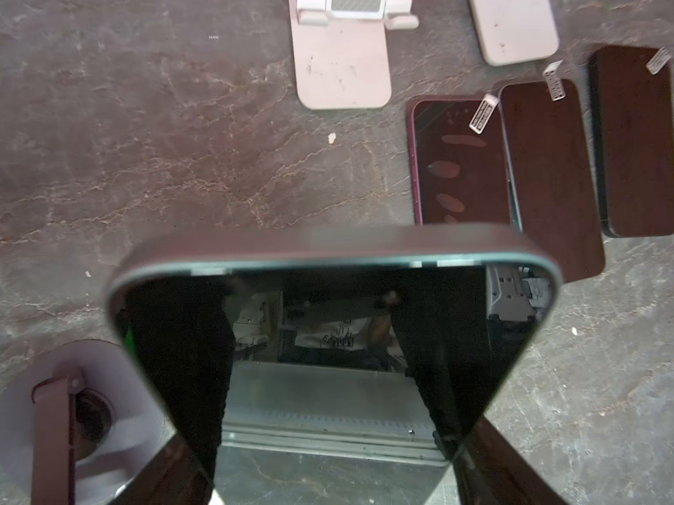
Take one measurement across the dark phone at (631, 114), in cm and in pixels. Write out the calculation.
Physical size ≈ 14.9 cm
Endpoints: (628, 46), (639, 236)
Size in the image = √((639 - 628)² + (236 - 46)²) = 190 px
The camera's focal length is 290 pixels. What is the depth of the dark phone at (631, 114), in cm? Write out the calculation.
Distance from the camera = focal length · physical size / size in the image = 290 · 14.9 / 190 = 22.7 cm
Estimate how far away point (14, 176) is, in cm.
16.9
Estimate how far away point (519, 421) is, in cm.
21.5
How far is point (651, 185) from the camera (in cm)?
24.2
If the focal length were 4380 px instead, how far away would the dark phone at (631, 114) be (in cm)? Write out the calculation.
Distance from the camera = focal length · physical size / size in the image = 4380 · 14.9 / 190 = 343.5 cm
